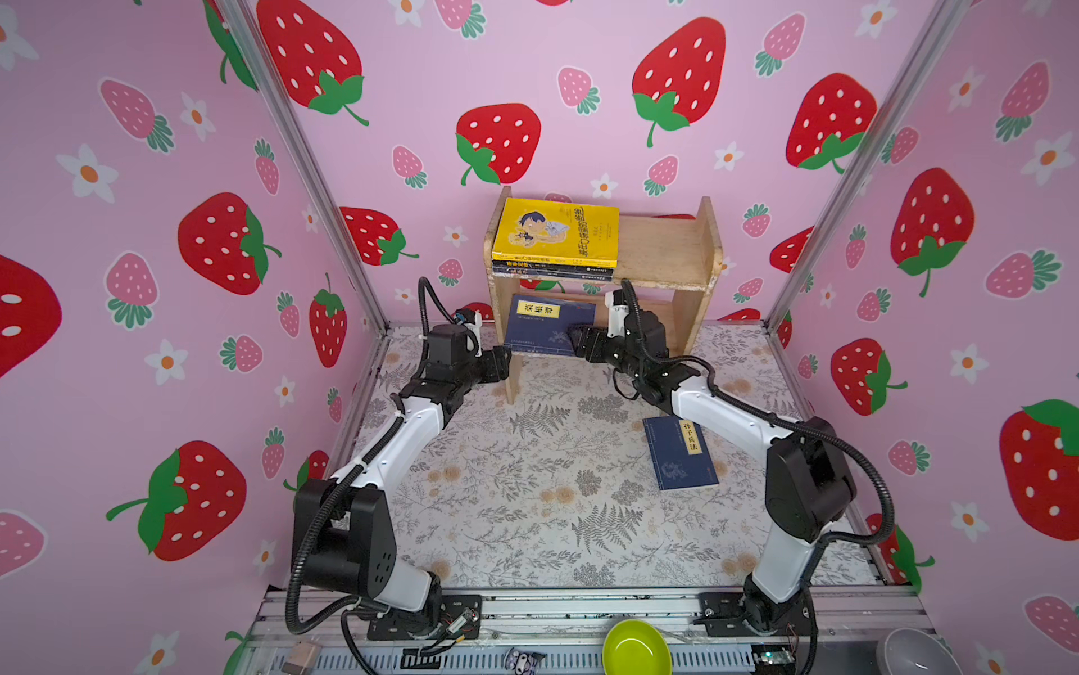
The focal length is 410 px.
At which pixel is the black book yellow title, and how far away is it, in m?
(557, 271), 0.708 m
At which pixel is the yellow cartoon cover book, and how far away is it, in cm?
(544, 232), 72.2 cm
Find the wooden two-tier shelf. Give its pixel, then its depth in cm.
(676, 253), 75.2 cm
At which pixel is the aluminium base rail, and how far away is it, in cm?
(706, 632), 74.0 cm
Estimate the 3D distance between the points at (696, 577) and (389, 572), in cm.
59.2
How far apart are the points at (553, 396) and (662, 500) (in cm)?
36.5
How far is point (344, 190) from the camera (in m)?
0.955
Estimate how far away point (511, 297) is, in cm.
90.9
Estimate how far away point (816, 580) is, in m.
0.797
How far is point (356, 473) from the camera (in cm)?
46.2
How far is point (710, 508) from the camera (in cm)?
89.0
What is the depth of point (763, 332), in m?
1.241
